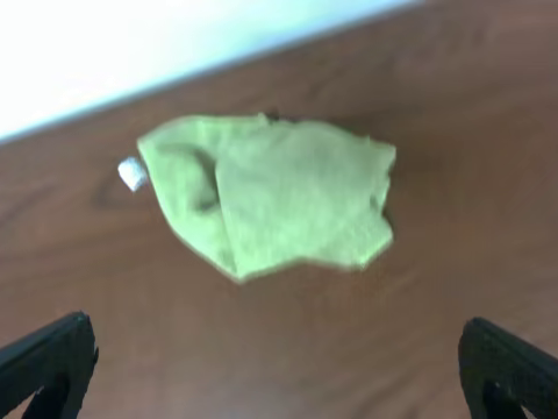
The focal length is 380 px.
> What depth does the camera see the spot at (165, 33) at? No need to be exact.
That's 320 millimetres.
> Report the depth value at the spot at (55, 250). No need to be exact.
About 325 millimetres.
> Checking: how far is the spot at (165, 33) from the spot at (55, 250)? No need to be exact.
About 212 millimetres, straight-line.
